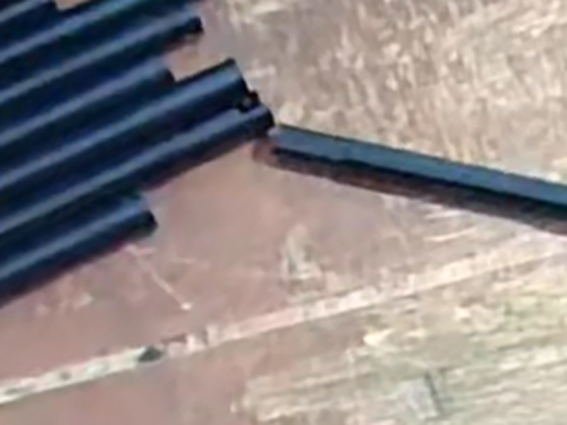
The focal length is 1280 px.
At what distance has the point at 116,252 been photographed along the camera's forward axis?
364mm

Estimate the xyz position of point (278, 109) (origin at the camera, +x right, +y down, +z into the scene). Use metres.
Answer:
(-0.001, -0.030, 0.375)

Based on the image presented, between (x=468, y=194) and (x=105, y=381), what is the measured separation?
0.111m

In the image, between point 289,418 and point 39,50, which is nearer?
point 289,418

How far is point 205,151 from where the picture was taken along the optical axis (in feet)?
1.210

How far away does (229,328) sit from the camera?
0.353 m

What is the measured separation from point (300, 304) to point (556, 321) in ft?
0.229

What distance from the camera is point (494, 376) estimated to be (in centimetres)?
34.0

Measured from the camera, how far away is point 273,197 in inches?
14.30

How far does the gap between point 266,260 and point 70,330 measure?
56mm

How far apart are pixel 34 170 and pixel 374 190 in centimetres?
9.8

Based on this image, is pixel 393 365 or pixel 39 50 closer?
pixel 393 365

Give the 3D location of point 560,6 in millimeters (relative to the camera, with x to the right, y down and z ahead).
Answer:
(83, -62, 380)

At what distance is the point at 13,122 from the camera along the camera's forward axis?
381 millimetres

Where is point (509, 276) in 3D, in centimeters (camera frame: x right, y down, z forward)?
(6.2, 1.8, 35.0)

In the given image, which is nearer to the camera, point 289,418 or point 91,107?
point 289,418

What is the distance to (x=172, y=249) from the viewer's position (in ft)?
1.191

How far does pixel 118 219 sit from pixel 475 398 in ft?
0.366

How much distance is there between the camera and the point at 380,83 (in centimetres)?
37.7

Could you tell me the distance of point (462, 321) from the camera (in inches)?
13.63

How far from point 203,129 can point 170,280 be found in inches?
1.75
